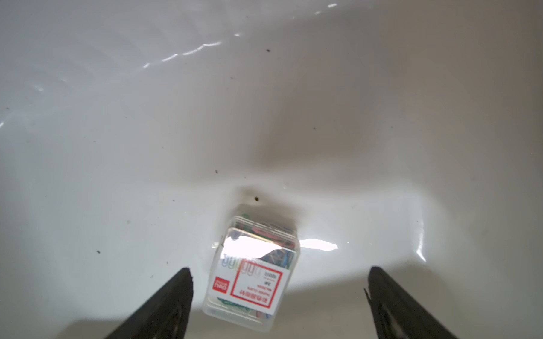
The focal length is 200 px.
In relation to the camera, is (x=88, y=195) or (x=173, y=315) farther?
(x=88, y=195)

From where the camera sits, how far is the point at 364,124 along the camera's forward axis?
136 mm

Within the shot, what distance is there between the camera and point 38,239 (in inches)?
6.70

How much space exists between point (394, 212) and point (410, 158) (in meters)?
0.04

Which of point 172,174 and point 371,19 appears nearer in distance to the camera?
point 371,19

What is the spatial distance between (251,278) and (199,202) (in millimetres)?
64

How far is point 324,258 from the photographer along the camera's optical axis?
0.500 ft

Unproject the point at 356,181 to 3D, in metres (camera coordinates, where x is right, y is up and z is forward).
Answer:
(0.062, -0.008, 0.143)

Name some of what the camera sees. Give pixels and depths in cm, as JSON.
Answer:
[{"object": "lone clip box", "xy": [254, 270], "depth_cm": 13.8}]

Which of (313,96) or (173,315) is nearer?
(173,315)

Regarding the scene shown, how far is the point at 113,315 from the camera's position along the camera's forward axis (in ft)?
0.57

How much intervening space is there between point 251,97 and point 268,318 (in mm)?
146

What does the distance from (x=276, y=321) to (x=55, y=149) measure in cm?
21.2

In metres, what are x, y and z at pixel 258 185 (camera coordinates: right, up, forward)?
(-0.009, -0.011, 0.149)

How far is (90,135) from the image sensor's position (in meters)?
0.15

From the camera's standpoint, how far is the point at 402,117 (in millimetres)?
134

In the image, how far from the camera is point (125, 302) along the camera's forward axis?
171 millimetres

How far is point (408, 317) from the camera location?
0.227 feet
